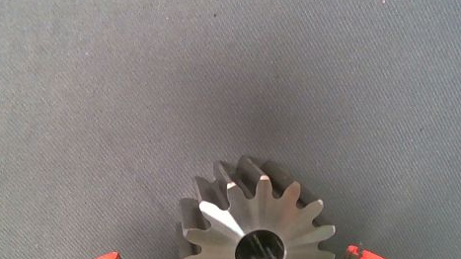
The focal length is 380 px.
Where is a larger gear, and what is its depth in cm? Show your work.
Position in the image: (251, 251)
Opposite edges: (184, 238), (327, 238)
Apparent size = 327 − 184 = 143 px
Actual size ≈ 4.4 cm
Distance = focal length × actual size ÷ apparent size = 380 × 4.4 ÷ 143 = 11.7 cm
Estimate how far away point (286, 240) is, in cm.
11.6
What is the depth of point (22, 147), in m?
0.13
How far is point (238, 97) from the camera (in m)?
0.14
